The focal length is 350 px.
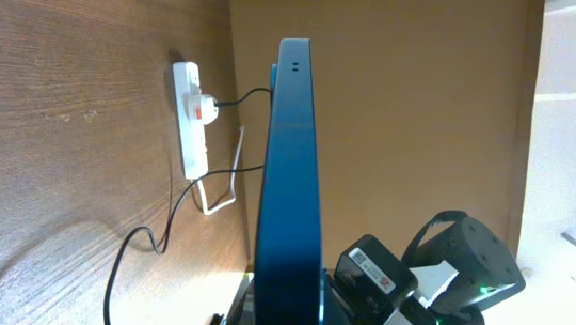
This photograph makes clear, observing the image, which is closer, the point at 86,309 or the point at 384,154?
the point at 86,309

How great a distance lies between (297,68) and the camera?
0.114 meters

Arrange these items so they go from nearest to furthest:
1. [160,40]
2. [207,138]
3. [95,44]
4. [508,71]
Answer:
[95,44], [160,40], [207,138], [508,71]

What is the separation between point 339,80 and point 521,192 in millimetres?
585

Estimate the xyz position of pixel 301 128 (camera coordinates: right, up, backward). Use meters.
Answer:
(0.004, 0.009, -0.091)

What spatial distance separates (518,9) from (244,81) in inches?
28.58

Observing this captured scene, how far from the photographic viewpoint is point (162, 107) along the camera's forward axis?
0.557 m

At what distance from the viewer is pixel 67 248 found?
0.350m

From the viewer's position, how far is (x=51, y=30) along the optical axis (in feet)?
1.107

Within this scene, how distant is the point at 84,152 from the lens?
379 millimetres

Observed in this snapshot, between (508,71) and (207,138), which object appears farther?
(508,71)

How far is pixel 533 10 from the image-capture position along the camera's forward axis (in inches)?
32.48

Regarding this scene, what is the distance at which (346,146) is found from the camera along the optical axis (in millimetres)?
976

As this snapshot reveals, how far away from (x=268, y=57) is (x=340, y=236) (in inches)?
22.18

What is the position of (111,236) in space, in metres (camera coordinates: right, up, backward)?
(-0.211, -0.089, -0.419)

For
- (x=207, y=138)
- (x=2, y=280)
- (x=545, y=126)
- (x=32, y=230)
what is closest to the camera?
(x=2, y=280)

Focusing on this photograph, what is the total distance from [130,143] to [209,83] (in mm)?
347

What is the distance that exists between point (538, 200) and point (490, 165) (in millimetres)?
2013

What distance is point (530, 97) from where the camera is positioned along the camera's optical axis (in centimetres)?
86.8

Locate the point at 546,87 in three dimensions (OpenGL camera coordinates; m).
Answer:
(1.667, 0.485, -2.164)

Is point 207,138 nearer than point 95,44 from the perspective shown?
No

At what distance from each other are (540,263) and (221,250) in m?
2.808

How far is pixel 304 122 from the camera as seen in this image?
93mm
